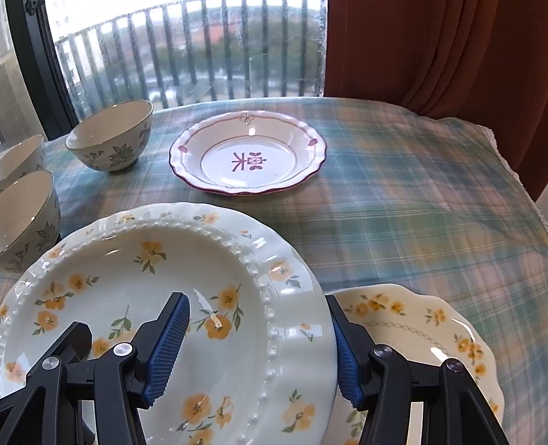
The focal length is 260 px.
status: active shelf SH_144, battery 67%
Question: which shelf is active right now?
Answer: SH_144

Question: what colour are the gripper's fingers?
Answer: black

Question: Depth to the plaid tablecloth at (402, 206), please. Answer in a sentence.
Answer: Measured from the camera, the plaid tablecloth at (402, 206) is 0.266 meters away.

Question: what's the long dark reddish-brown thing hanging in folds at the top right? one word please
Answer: curtain

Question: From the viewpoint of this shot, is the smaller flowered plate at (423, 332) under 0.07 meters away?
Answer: No

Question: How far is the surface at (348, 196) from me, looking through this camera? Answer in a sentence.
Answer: The estimated depth of the surface at (348, 196) from the camera is 0.272 meters.

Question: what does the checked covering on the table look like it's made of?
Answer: fabric

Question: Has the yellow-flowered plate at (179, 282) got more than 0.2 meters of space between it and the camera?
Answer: No

